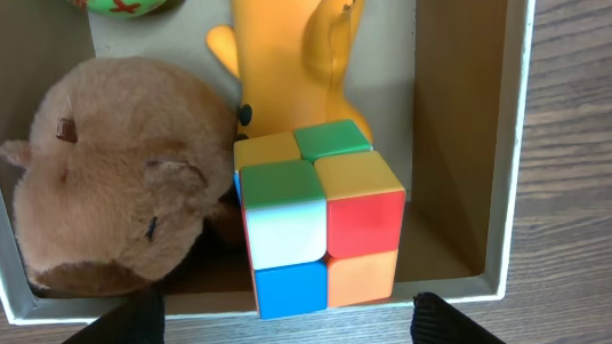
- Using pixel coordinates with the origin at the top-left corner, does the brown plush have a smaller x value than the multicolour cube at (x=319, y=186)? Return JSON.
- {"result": "yes"}
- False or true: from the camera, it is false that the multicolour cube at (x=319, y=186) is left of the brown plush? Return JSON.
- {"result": "true"}
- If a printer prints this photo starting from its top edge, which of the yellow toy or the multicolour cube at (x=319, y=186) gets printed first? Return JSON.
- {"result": "the yellow toy"}
